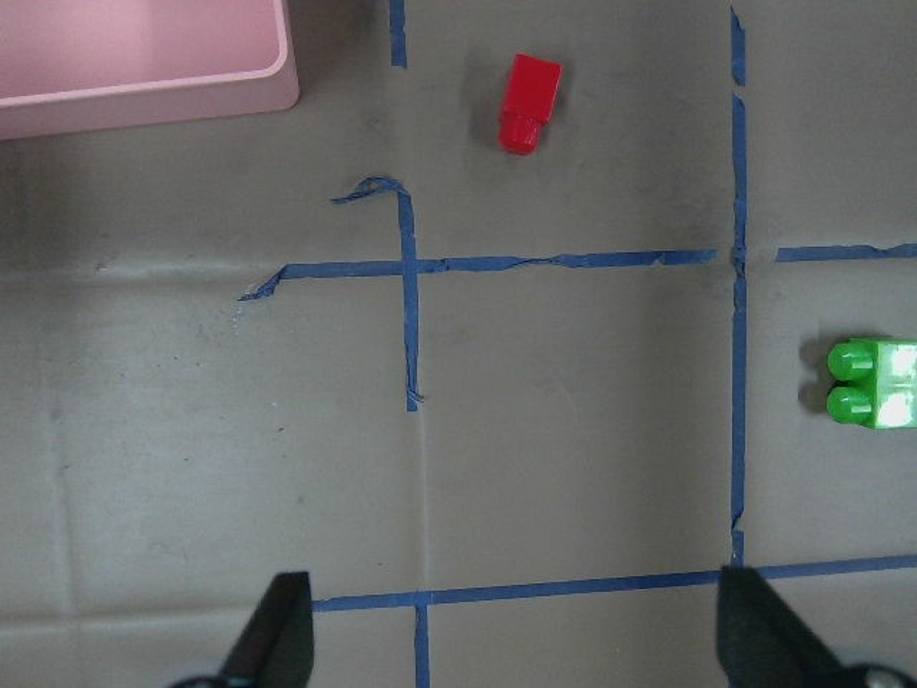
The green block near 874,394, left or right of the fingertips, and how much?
Roughly 276 mm right.

